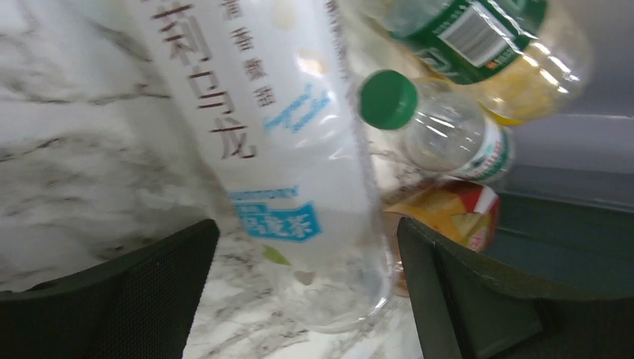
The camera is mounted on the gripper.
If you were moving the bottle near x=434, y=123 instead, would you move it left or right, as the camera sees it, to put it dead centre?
left
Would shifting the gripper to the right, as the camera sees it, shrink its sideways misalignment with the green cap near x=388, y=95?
yes
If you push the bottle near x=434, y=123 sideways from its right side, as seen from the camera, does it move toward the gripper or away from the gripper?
toward the gripper
